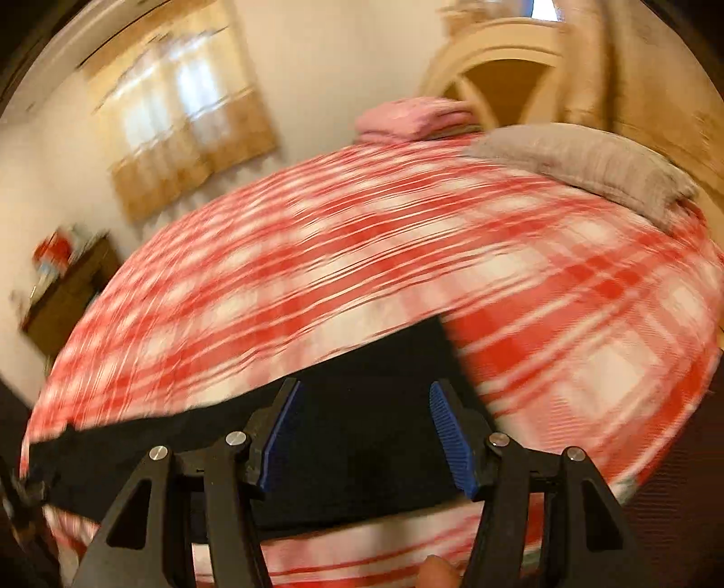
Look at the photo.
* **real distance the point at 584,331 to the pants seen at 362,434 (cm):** 18.2
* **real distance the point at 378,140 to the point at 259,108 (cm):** 128.0
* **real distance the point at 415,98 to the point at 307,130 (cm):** 122.1
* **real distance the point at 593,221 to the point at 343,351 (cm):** 39.9
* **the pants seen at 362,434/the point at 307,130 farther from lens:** point at 307,130
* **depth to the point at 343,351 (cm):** 23.9
